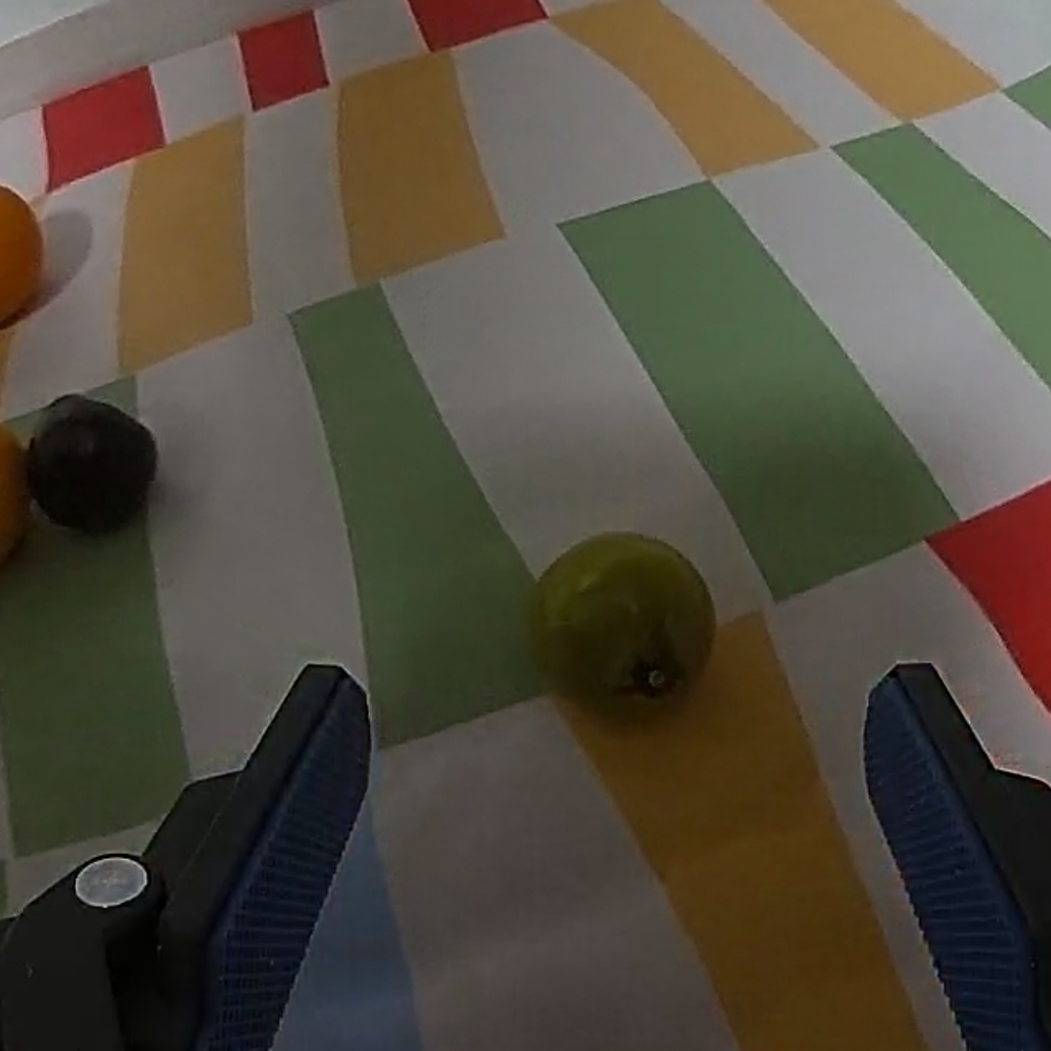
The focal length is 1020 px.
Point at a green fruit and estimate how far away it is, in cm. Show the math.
Position in the image: (624, 619)
Endpoints: (530, 619), (716, 619)
Apparent size = 716 - 530 = 186 px
Actual size ~ 2.7 cm
Depth = focal length * actual size / apparent size = 1020 * 2.7 / 186 = 14.8 cm
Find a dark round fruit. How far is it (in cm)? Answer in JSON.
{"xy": [86, 456], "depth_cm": 17.9}
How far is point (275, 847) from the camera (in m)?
0.083
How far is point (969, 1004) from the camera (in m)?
0.075
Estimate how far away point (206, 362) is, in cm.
22.2
